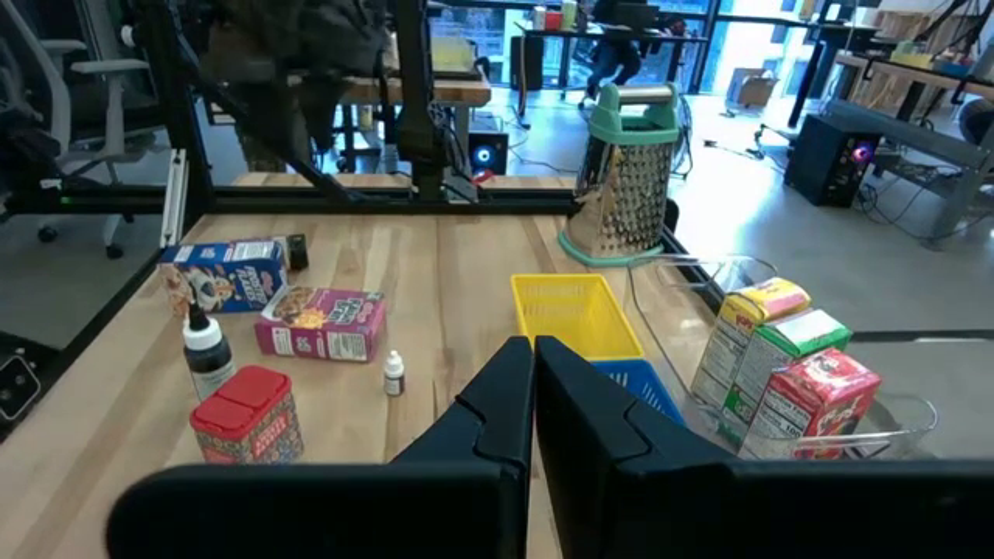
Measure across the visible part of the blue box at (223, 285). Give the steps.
Physical span: about 8.1 cm
Edge pixels: (220, 242), (225, 312)
Span in the image = sqrt((225 - 220)^2 + (312 - 242)^2) = 70 px
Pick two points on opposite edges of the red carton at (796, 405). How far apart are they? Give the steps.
Physical span: about 7.2 cm
Edge pixels: (765, 392), (854, 429)
Span in the image = sqrt((854 - 765)^2 + (429 - 392)^2) = 96 px
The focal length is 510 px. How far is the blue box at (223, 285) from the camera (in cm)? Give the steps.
Distance = focal length * physical span / span in the image = 510 * 8.1 / 70 = 59.0 cm
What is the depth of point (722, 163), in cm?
380.7
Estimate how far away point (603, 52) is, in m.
3.684
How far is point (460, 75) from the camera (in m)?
1.610
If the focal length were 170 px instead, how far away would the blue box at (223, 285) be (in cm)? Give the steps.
Distance = focal length * physical span / span in the image = 170 * 8.1 / 70 = 19.7 cm
